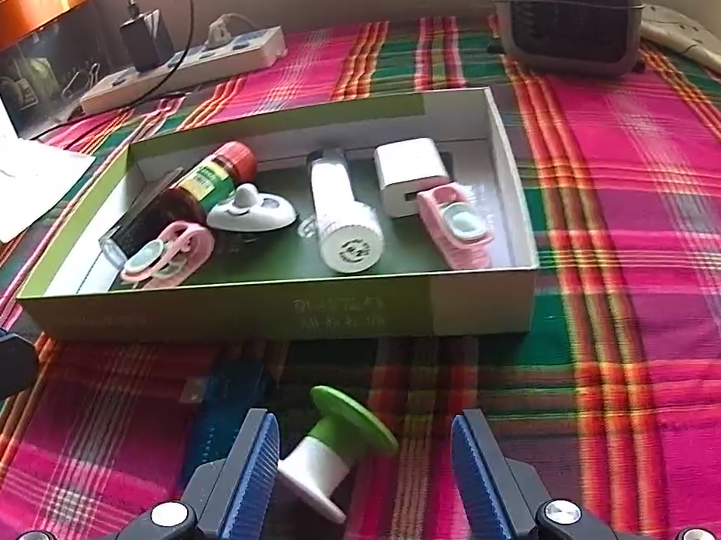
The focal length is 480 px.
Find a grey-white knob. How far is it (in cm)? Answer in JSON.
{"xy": [247, 200], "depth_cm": 22.8}
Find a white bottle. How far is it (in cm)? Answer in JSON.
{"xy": [341, 216], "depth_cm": 20.1}
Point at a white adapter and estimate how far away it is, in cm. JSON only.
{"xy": [408, 173], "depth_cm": 22.3}
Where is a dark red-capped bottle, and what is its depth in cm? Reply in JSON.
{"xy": [209, 181], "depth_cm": 24.2}
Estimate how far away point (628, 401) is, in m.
0.15
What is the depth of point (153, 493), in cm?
15.9
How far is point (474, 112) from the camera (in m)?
0.26
